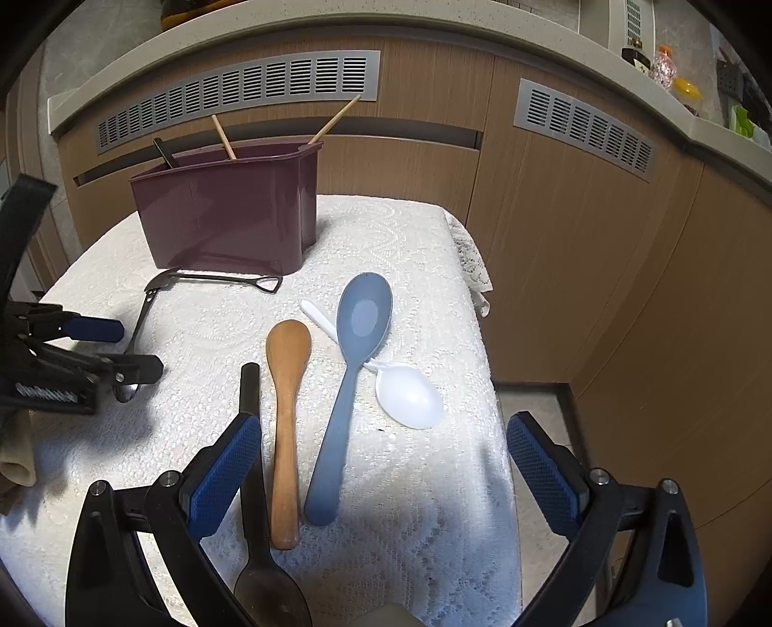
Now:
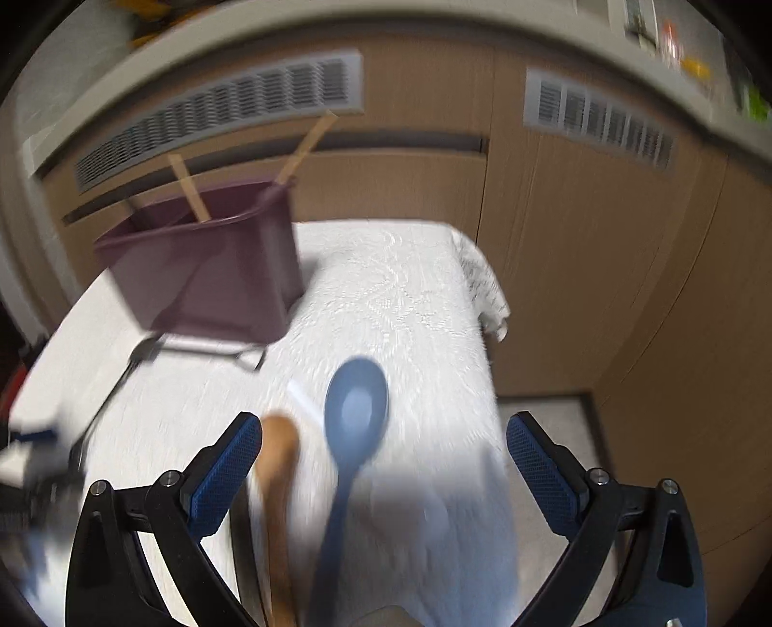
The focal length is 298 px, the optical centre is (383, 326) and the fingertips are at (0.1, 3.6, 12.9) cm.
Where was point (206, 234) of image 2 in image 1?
[251, 169]
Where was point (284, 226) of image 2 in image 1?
[309, 181]
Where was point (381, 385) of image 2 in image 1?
[387, 296]
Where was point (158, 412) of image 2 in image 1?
[173, 326]
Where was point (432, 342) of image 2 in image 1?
[427, 281]
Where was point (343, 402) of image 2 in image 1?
[353, 308]
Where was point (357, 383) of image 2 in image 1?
[366, 293]
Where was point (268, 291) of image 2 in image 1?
[292, 226]
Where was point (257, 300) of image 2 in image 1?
[280, 235]
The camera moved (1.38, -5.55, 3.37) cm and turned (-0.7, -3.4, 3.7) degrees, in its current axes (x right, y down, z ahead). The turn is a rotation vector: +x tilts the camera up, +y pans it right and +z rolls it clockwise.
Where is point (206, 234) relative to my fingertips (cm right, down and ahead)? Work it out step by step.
Match in image 1: (251, 169)
Lens distortion: too large to triangulate
Estimated depth ≈ 14.8 cm
Right of the camera ≈ -10.5 cm
Down from the camera ≈ -5.5 cm
From the fingertips = (right, down, depth) − fingertips = (-10.5, -5.5, 14.8) − (0.1, 3.6, 12.9) = (-10.6, -9.1, 1.9) cm
If I closed now, would that point be between the fingertips? no
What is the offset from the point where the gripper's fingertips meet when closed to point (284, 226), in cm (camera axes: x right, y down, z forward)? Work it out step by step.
Match in image 1: (309, 181)
Lens distortion: too large to triangulate
Estimated depth ≈ 19.7 cm
Right of the camera ≈ -7.1 cm
Down from the camera ≈ -7.2 cm
From the fingertips = (right, down, depth) − fingertips = (-7.1, -7.2, 19.7) − (0.1, 3.6, 12.9) = (-7.2, -10.8, 6.8) cm
If I closed now, would that point be between the fingertips? no
